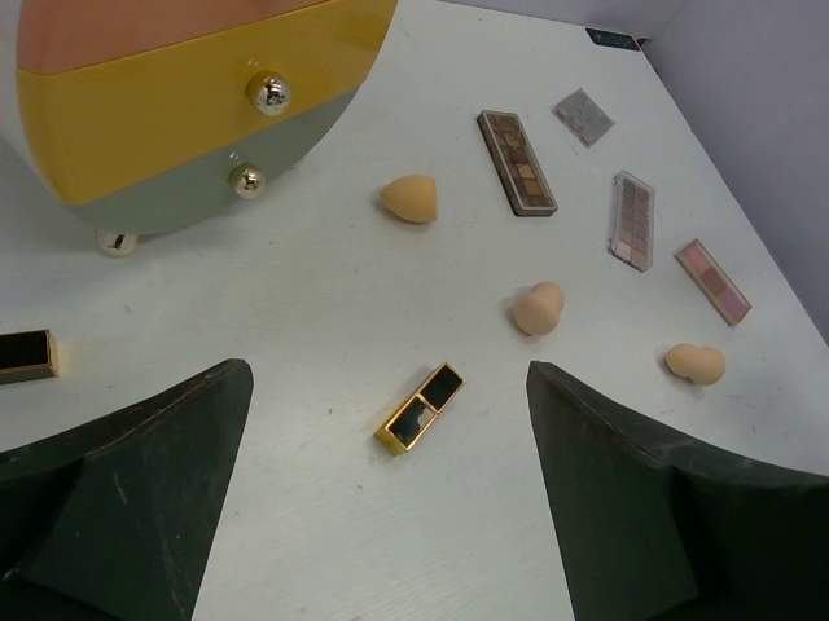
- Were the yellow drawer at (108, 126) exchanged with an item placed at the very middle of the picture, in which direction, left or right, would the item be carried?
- Left.
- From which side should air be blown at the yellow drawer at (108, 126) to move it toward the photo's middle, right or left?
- Left.
